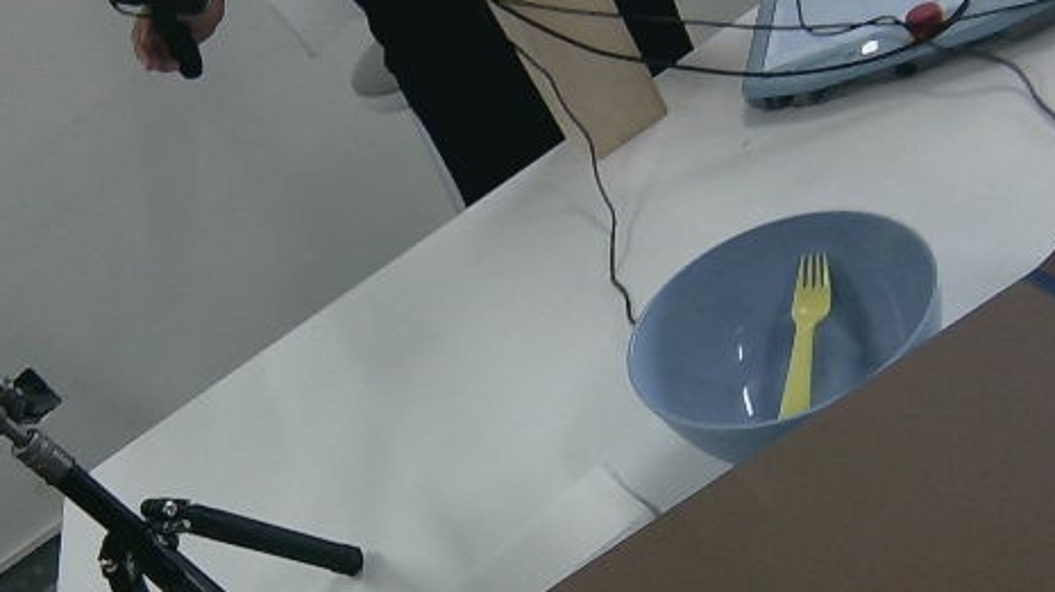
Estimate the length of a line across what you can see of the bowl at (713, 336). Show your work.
Actual size ≈ 18.9 cm
Edges: (650, 405), (912, 234)
Size in the image = √((912 − 650)² + (405 − 234)²) = 313 px
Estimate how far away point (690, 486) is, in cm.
72.7
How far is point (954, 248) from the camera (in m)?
0.747
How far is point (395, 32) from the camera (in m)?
1.384
